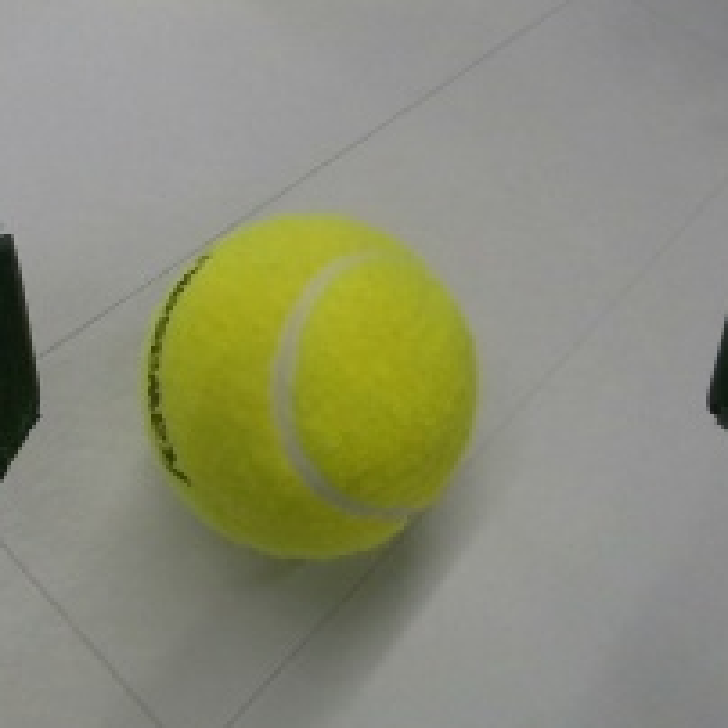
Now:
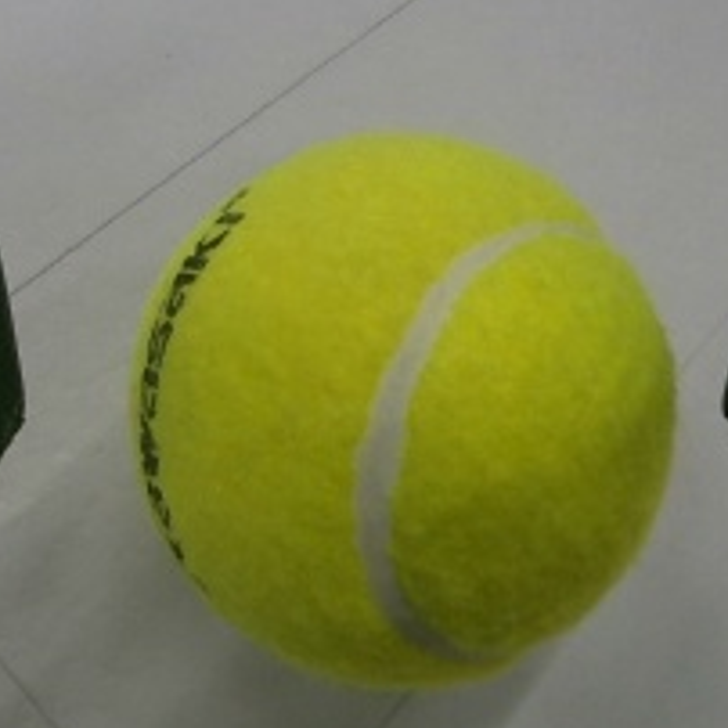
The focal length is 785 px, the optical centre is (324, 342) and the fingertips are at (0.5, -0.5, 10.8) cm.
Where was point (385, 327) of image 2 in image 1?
[285, 298]
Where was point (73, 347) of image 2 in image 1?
[96, 382]
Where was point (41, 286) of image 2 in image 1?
[73, 343]
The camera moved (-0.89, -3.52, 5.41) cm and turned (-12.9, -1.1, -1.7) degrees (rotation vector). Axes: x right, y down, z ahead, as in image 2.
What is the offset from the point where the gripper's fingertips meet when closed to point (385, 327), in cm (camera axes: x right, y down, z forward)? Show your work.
Same point in image 1: (285, 298)
Lens distortion: small
With the camera's turn undone = (285, 298) rotated by (12.9, 1.1, 1.7) degrees = (303, 114)
Parallax in y = 114 - 327 = -213 px
Pixels from centre = 114 - 342 = -228 px
Depth = (focal length · move down - pixels from centre · move ahead) / parallax = (785 · (-3.52) - (-228) · 5.41) / (-213) = (-2763.2 - (-1233.48)) / (-213) = -1529.72 / (-213) = 7.2 cm
Right of the camera = (x - centre x) · depth / focal length = (385 - 324) · 7.2 / 785 = 0.6 cm
Down from the camera = (y - centre y) · depth / focal length = (327 - 342) · 7.2 / 785 = -0.1 cm
From the fingertips = (right, down, depth) - fingertips = (0.6, -0.1, 7.2) - (0.5, -0.5, 10.8) = (0.1, 0.4, -3.6) cm
Between the fingers? maybe
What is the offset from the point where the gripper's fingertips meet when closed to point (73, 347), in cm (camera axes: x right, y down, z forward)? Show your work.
Same point in image 1: (96, 382)
Lens distortion: small
With the camera's turn undone = (96, 382) rotated by (12.9, 1.1, 1.7) degrees = (111, 197)
Parallax in y = 197 - 347 = -150 px
Pixels from centre = 197 - 342 = -145 px
Depth = (focal length · move down - pixels from centre · move ahead) / parallax = (785 · (-3.52) - (-145) · 5.41) / (-150) = (-2763.2 - (-784.45)) / (-150) = -1978.75 / (-150) = 13.2 cm
Right of the camera = (x - centre x) · depth / focal length = (73 - 324) · 13.2 / 785 = -4.2 cm
Down from the camera = (y - centre y) · depth / focal length = (347 - 342) · 13.2 / 785 = 0.1 cm
From the fingertips = (right, down, depth) - fingertips = (-4.2, 0.1, 13.2) - (0.5, -0.5, 10.8) = (-4.7, 0.6, 2.4) cm
Between the fingers? no
